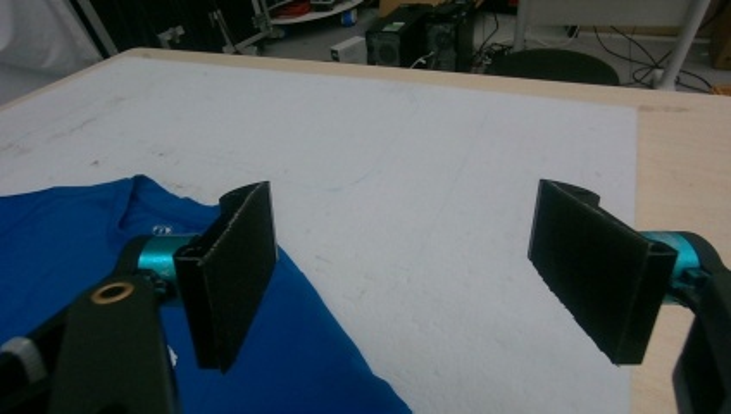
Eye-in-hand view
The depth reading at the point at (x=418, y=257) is 24.8 cm.
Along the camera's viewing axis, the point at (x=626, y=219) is 24.8 cm out.
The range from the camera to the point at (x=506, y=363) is 19.0 cm.
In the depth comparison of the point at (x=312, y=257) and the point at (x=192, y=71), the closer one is the point at (x=312, y=257).
